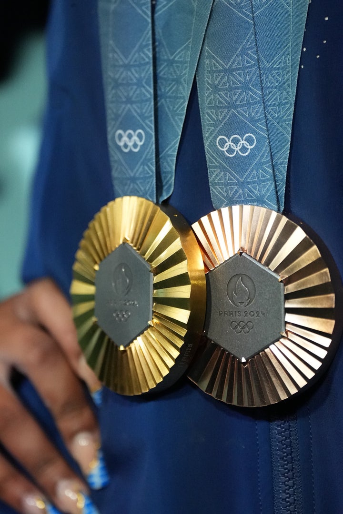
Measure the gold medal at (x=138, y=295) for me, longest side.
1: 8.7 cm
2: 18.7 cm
1
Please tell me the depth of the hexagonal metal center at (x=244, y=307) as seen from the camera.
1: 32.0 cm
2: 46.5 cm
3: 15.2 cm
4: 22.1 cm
1
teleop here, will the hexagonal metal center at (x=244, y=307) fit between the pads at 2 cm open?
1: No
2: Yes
1
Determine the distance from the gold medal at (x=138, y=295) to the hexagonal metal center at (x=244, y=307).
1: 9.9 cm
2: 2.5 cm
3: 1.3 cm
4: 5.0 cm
4
